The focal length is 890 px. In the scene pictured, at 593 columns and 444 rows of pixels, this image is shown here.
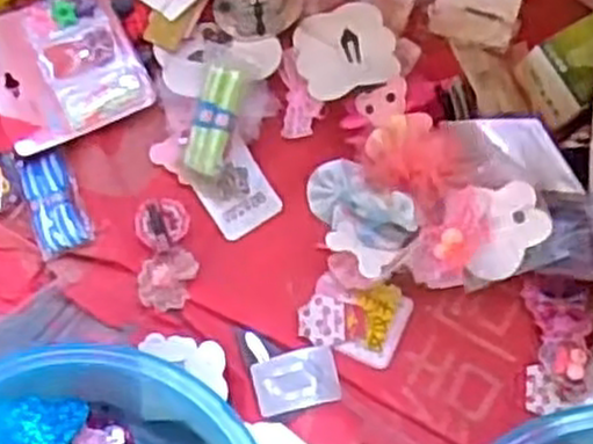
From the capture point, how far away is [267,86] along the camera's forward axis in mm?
603

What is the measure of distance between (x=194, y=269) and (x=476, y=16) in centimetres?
25.7

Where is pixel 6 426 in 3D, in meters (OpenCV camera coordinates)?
(-0.163, 0.115, 0.494)

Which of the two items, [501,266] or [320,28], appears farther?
[320,28]

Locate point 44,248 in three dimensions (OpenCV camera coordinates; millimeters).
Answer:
(-165, 18, 577)

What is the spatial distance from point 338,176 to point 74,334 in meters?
0.202

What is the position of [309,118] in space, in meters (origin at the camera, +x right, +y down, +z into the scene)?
(0.008, -0.069, 0.601)

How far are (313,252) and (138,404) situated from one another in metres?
0.152

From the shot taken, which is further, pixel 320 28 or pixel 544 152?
pixel 320 28

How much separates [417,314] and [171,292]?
16.3 centimetres

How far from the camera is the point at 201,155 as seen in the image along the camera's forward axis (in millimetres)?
580

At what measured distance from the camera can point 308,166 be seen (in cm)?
60.9

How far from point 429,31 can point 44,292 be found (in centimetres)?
31.7

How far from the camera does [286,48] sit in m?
0.616

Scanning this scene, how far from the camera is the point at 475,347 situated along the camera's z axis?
59.6 cm

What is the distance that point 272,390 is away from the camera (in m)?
0.571

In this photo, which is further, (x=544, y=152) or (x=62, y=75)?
(x=62, y=75)

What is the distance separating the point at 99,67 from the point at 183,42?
61mm

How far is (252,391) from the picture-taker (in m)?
0.568

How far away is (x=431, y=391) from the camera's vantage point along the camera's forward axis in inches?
23.04

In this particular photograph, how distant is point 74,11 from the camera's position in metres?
0.608
